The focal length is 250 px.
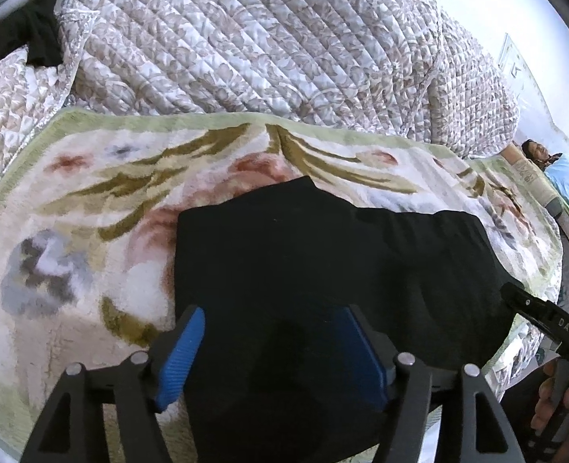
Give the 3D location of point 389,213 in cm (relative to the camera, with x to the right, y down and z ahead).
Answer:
(10.6, -1.9, 22.9)

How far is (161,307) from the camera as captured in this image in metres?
0.126

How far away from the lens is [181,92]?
1.040 feet

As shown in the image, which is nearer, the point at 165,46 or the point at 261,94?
the point at 165,46

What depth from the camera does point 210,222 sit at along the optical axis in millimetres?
167

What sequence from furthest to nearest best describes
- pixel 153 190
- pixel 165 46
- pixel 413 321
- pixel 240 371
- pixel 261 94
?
pixel 261 94
pixel 165 46
pixel 153 190
pixel 413 321
pixel 240 371

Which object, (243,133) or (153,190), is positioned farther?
(243,133)

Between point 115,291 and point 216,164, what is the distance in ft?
0.525

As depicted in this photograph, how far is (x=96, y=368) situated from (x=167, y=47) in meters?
0.409

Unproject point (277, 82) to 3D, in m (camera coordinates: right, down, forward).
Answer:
(-0.008, -0.253, 0.359)

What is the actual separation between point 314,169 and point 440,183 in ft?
0.788

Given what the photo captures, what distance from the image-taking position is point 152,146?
241 millimetres

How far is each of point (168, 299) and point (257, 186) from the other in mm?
122

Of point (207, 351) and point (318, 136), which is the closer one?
point (207, 351)

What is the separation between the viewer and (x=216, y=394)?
9.6 cm

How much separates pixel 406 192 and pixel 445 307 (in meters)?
0.183

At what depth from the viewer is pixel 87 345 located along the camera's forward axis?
90 mm

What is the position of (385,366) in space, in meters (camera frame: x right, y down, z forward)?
(0.034, 0.044, 0.067)

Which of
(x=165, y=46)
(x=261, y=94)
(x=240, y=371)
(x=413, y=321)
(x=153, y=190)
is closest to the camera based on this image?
(x=240, y=371)

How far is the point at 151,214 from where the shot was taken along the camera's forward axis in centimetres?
17.6

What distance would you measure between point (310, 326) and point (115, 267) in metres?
0.131

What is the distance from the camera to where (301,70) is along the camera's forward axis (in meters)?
0.358

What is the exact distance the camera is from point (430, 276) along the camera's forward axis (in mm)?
180
